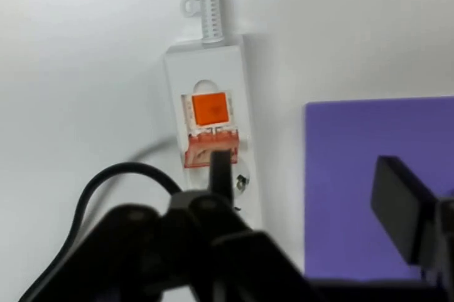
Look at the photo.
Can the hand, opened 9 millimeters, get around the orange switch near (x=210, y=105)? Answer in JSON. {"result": false}
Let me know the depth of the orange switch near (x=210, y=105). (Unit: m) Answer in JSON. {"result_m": 0.286}
